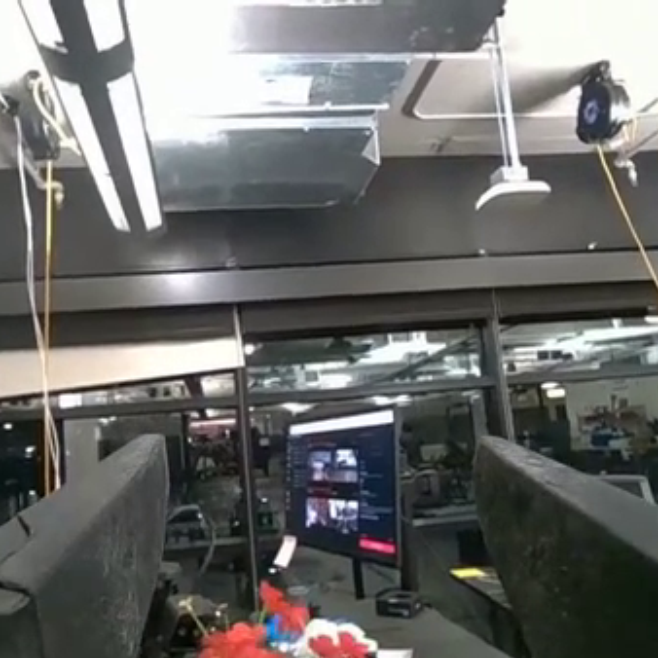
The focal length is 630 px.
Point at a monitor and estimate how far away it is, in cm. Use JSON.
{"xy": [343, 516], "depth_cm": 139.7}
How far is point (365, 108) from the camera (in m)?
2.569
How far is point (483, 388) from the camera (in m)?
3.767
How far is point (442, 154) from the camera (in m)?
3.818
